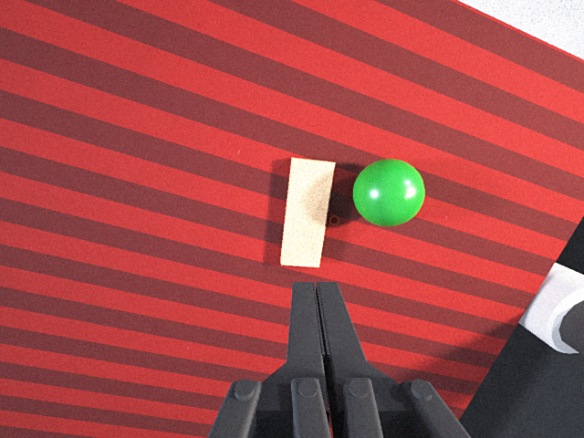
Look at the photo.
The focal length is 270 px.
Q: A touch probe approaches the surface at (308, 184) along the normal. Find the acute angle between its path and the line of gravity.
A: Around 0 deg.
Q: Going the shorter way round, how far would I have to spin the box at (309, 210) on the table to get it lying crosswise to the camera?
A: Around 84 deg.
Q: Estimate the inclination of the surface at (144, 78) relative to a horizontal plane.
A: Around 0 deg.
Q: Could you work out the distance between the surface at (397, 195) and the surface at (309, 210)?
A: Around 7.6 cm.
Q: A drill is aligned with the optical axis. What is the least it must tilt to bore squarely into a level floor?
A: Around 17 deg.
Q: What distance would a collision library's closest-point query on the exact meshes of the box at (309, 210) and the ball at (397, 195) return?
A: Around 1.9 cm.
